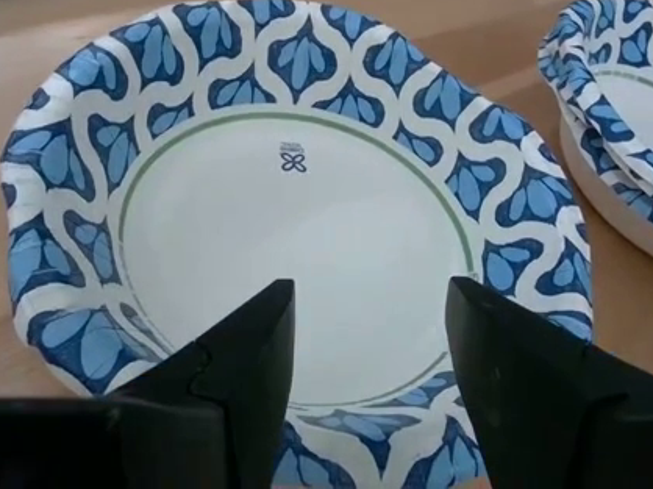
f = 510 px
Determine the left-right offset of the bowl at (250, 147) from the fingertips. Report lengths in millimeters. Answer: Left 38 mm.
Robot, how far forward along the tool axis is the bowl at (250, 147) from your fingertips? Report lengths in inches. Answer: 4.6 in.
